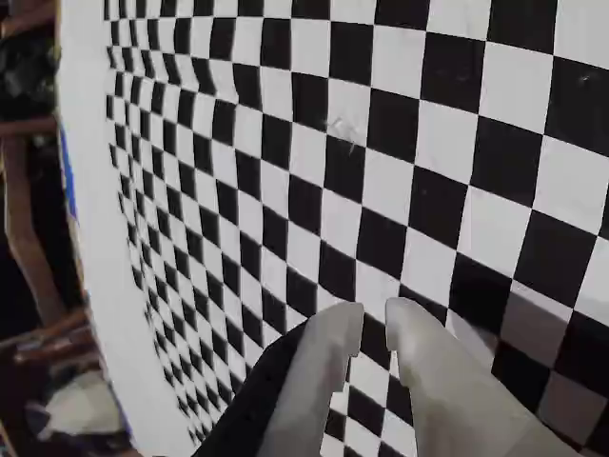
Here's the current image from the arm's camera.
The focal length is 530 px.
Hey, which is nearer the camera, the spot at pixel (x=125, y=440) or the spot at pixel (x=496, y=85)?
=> The spot at pixel (x=496, y=85).
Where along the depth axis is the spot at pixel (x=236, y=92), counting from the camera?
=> Approx. 21.5cm.
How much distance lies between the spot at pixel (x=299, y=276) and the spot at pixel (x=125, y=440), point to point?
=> Approx. 129.0cm.
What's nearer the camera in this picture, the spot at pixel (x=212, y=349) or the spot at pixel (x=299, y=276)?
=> The spot at pixel (x=299, y=276).
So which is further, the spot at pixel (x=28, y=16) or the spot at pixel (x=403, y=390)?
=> The spot at pixel (x=28, y=16).
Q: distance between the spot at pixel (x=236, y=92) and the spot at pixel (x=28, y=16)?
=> Approx. 49.8cm.
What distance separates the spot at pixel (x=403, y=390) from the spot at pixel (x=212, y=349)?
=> Approx. 16.4cm.
